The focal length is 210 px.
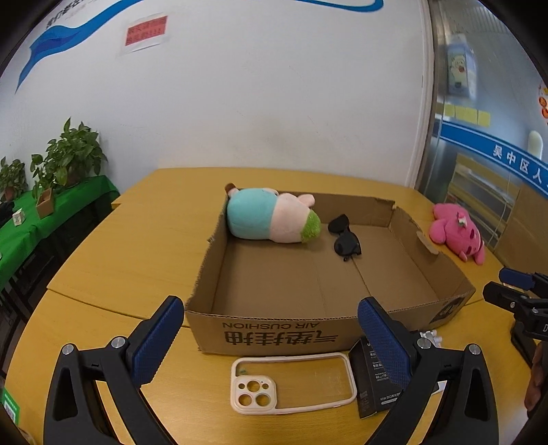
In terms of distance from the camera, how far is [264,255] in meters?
0.39

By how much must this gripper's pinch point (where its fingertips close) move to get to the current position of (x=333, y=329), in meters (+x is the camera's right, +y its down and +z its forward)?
(0.065, 0.063, 0.069)

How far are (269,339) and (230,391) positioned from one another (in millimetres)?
79

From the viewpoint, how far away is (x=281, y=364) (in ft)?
0.74

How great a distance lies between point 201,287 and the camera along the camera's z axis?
23.1cm

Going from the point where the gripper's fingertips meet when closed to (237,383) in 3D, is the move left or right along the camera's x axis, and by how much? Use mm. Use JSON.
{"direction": "left", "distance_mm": 38}

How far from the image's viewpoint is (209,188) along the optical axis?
0.66 metres

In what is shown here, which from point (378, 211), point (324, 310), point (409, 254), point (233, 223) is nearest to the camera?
point (324, 310)

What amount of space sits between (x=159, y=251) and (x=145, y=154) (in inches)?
28.09

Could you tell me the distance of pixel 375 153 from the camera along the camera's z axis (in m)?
0.87

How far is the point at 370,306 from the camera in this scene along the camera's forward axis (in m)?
0.10

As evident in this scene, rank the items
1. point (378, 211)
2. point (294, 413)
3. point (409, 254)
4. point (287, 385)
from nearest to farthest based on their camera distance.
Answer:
point (294, 413) → point (287, 385) → point (409, 254) → point (378, 211)

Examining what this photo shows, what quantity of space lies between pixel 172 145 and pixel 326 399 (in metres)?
1.01

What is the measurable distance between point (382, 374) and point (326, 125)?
90.5 centimetres

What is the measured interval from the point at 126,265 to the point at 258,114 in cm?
74.7

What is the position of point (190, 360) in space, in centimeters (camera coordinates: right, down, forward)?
(-10.0, 15.5, 21.4)

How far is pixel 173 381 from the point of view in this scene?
18.6 centimetres

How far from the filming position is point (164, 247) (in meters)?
0.39

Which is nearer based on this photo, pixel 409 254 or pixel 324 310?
pixel 324 310

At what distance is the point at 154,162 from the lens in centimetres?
84.6

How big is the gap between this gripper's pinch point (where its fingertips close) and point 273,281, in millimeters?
208

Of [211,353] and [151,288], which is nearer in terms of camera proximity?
[211,353]

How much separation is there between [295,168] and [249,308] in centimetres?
76.2

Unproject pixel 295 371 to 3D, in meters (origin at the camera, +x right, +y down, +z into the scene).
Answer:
(0.030, 0.164, 0.216)

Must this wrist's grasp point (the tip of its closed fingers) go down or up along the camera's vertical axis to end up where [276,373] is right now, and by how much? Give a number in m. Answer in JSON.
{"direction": "down", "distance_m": 0.130}

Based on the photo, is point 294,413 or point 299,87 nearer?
point 294,413

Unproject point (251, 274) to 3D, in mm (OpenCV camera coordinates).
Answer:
(-32, 64, 345)
